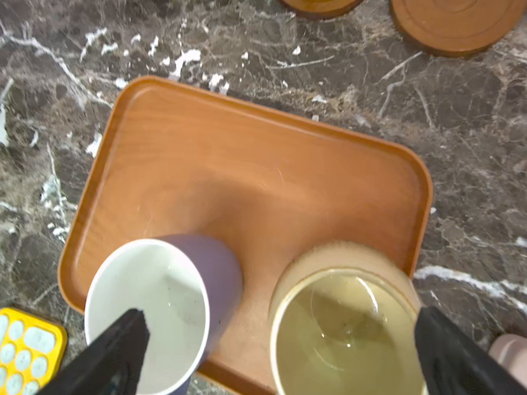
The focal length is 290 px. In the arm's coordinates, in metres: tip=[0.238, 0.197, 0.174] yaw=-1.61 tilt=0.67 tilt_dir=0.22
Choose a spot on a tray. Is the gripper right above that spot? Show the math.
Tray: pixel (219, 166)
Spot straight below the gripper: (302, 278)
Gap right in the image ≈ -0.088 m
Gap up in the image ≈ 0.075 m
Image right, in the arm's axes = (cos(yaw), sin(yaw)) = (cos(-1.61), sin(-1.61)) = (-0.039, -0.999)
Image up, in the arm's axes = (-sin(yaw), cos(yaw)) = (0.999, -0.039)
Move = gap right · image right + gap up · image up = -0.088 · (-0.039, -0.999) + 0.075 · (0.999, -0.039) = (0.078, 0.085) m
Target = tip + move = (0.238, 0.197) + (0.078, 0.085) = (0.316, 0.282) m
Distance to move = √(0.078² + 0.085²) = 0.115 m
Lined up (within 0.02 m)? 0.115 ≥ 0.02, so no
